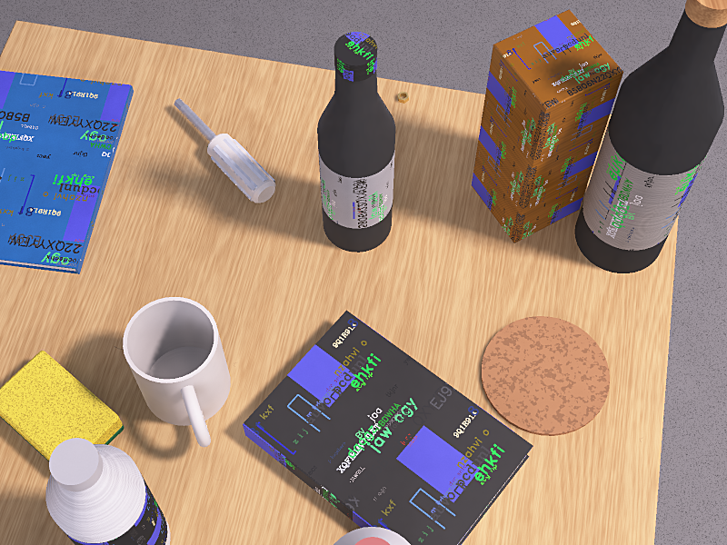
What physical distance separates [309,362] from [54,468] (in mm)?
254

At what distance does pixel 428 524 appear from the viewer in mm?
810

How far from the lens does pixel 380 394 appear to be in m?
0.859

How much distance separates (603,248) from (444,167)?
0.165 metres

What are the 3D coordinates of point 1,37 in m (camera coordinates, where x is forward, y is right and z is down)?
(1.959, -0.643, -0.417)

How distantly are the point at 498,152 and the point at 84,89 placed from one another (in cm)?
39.5

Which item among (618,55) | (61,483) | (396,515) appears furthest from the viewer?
(618,55)

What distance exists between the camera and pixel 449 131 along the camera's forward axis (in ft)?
3.315

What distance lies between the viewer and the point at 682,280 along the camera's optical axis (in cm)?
172.4

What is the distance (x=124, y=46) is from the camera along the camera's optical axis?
105.8 cm

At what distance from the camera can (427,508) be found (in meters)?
0.816

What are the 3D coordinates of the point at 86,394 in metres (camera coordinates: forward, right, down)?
(0.858, -0.215, 0.095)

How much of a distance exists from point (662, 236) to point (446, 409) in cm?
23.0

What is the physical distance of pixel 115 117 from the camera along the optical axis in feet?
3.299

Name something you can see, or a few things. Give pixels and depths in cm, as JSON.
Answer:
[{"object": "sponge", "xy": [54, 407], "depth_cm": 85.3}, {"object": "book", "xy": [386, 438], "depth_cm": 84.2}]

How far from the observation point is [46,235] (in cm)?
94.6

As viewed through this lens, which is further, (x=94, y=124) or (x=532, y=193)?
(x=94, y=124)
